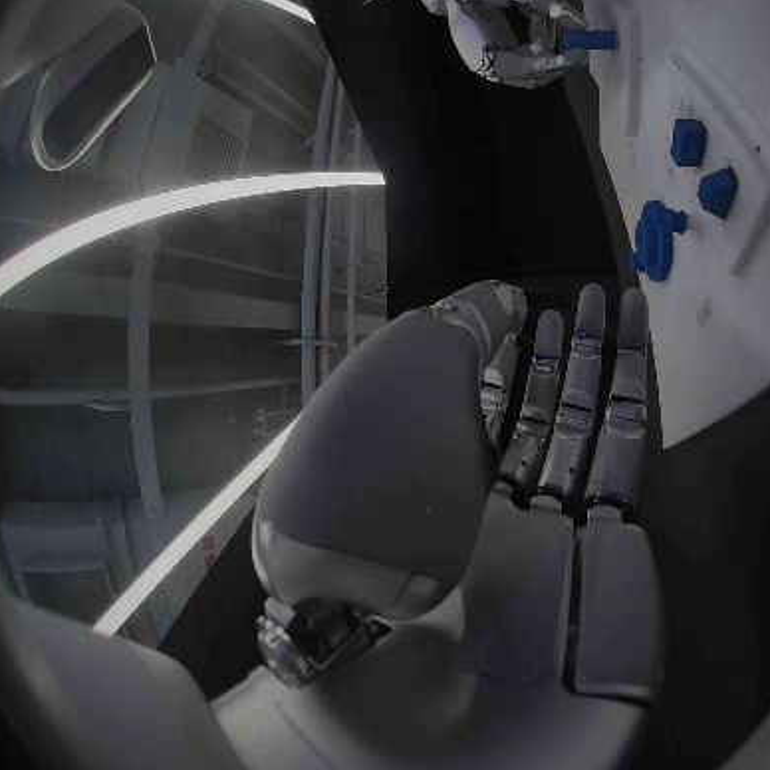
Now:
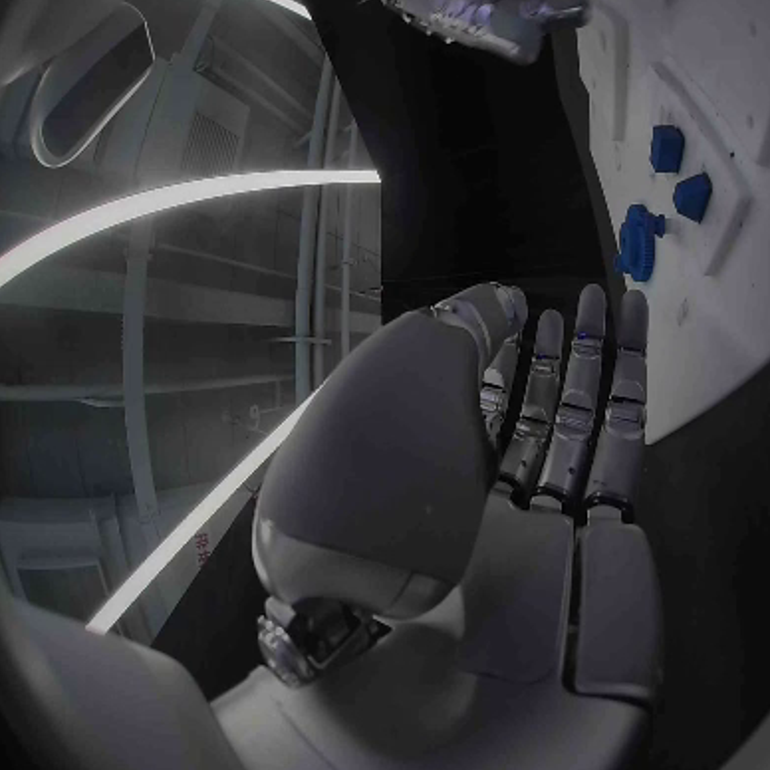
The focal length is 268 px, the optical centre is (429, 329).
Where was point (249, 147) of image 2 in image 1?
[253, 151]
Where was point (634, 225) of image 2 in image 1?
[651, 221]
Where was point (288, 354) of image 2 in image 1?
[294, 357]
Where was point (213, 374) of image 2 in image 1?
[219, 377]
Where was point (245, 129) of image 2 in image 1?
[248, 133]
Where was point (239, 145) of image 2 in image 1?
[243, 150]
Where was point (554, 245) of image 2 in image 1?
[561, 244]
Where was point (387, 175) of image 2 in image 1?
[392, 177]
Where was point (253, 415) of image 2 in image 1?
[259, 418]
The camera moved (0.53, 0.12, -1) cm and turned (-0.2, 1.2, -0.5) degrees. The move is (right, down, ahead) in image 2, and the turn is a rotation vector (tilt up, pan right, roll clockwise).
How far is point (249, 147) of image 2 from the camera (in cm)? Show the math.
Same point in image 1: (253, 151)
Lens distortion: too large to triangulate
Estimated depth ≈ 198.3 cm
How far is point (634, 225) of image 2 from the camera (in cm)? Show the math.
Same point in image 1: (651, 221)
Lens distortion: too large to triangulate
Estimated depth ≈ 18.5 cm
